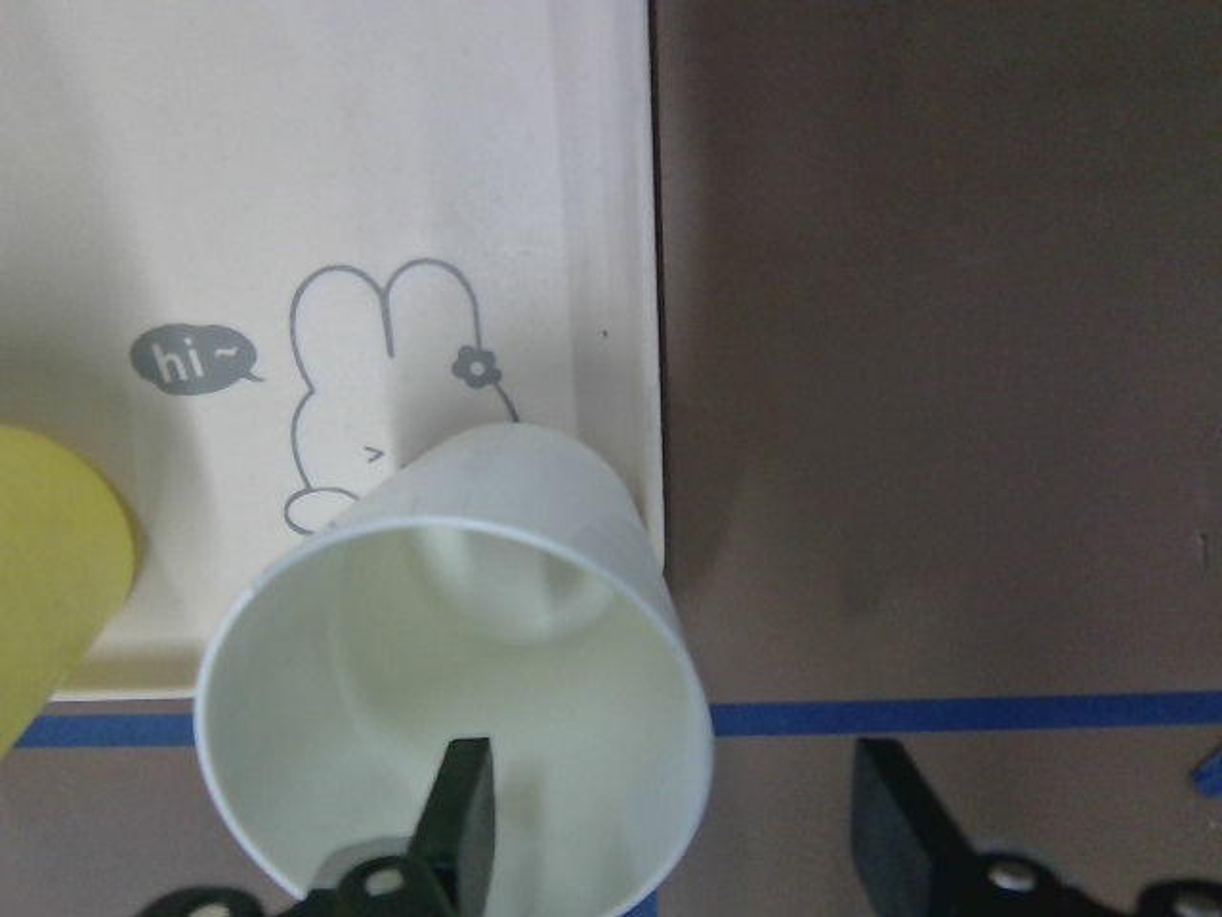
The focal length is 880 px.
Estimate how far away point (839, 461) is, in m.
0.207
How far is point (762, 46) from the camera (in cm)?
17.7
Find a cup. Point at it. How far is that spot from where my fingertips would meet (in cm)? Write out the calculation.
Where the fingertips would meet: at (684, 779), depth: about 16.0 cm
Cup: at (485, 597), depth: about 21.2 cm
Ahead = object depth - fingertip depth = 21.2 - 16.0 = 5.2 cm
Right of the fingertips: about -4.4 cm
Down from the fingertips: about -2.5 cm
Distance = sqrt(ahead^2 + right^2 + down^2) = sqrt(5.2^2 + (-4.4)^2 + (-2.5)^2) = 7.3 cm
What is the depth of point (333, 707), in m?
0.166
